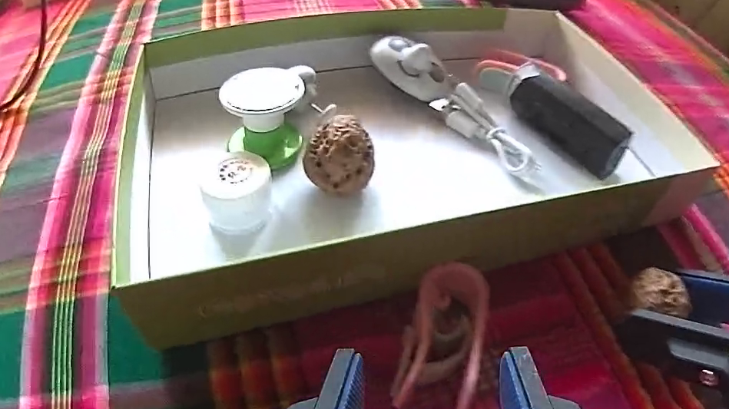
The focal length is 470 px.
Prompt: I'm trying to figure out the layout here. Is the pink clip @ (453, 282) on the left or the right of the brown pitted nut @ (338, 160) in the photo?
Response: right

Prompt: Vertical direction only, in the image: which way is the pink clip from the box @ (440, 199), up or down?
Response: down

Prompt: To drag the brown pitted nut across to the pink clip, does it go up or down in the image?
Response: down

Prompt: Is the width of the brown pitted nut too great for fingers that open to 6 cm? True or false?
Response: false

